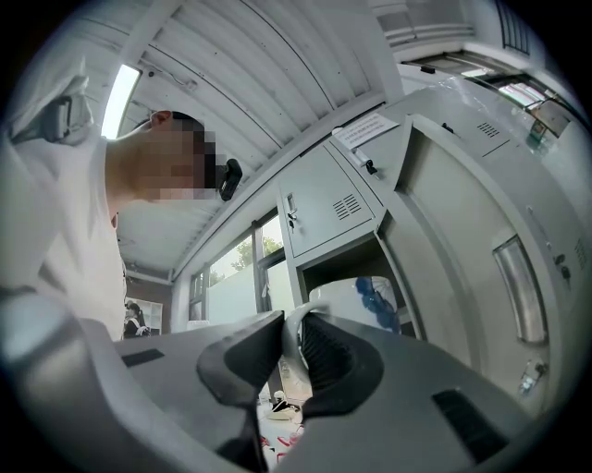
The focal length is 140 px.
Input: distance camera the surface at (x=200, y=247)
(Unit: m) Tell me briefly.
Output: Depth: 2.4 m.
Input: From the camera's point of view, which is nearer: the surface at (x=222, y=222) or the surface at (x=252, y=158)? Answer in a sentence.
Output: That's the surface at (x=252, y=158).
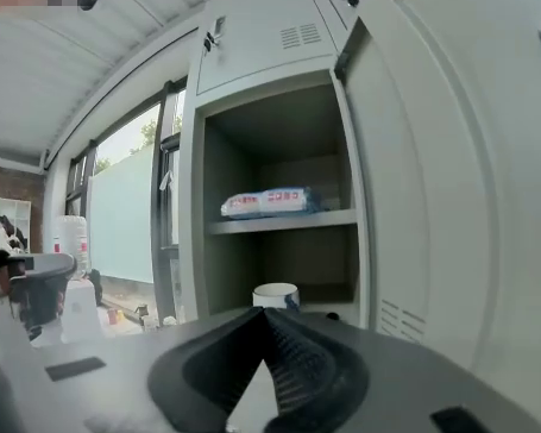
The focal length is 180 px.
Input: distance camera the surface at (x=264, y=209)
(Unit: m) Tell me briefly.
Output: Depth: 0.3 m.
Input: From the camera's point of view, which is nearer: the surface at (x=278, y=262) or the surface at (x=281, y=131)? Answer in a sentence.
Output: That's the surface at (x=281, y=131).
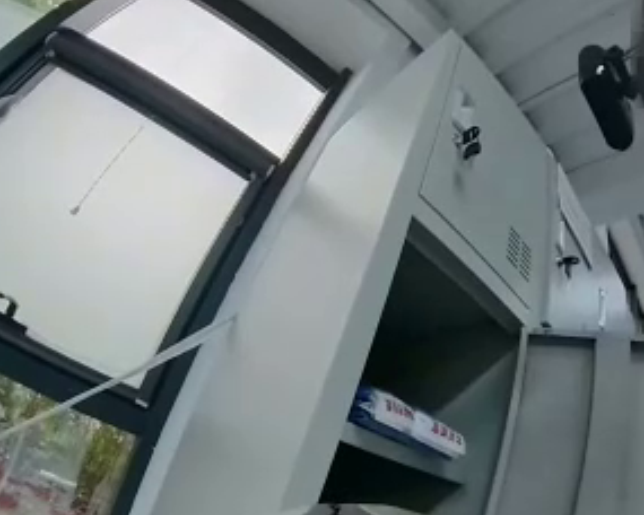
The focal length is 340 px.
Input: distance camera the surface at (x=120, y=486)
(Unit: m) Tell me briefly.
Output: Depth: 0.6 m.
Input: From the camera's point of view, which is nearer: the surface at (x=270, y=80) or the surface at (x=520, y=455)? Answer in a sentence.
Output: That's the surface at (x=520, y=455).
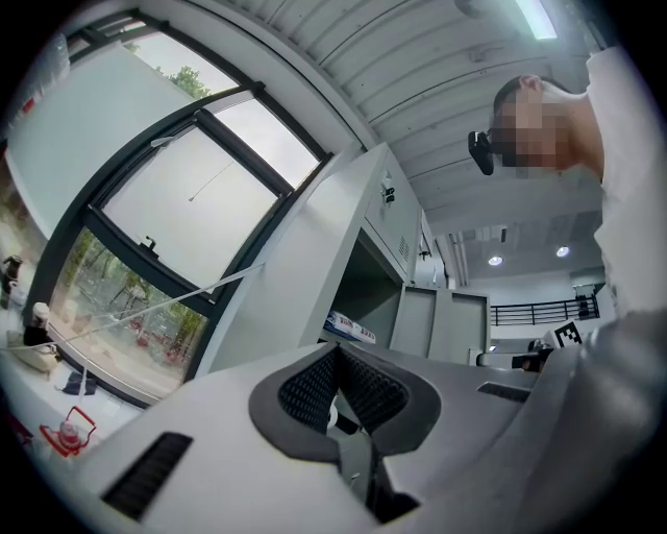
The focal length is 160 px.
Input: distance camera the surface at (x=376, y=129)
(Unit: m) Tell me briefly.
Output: Depth: 1.2 m.
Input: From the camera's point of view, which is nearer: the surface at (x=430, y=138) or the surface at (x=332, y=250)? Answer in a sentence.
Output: That's the surface at (x=332, y=250).
